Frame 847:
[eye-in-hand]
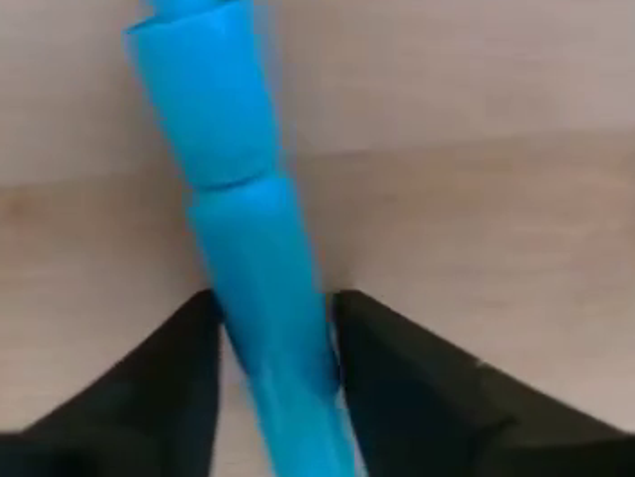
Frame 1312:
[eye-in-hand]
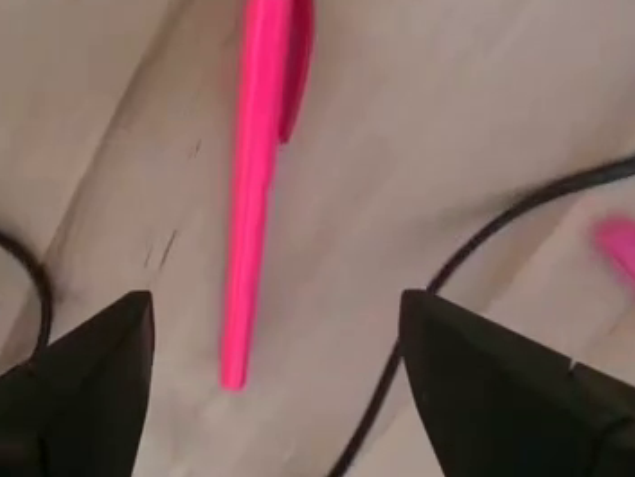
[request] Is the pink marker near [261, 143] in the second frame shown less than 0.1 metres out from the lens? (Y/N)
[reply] N.
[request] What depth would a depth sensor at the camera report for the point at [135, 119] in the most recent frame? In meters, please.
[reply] 0.150 metres.
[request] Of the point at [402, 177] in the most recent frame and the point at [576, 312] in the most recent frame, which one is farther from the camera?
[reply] The point at [576, 312] in the most recent frame.
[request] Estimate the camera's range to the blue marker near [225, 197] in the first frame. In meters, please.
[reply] 0.087 metres.
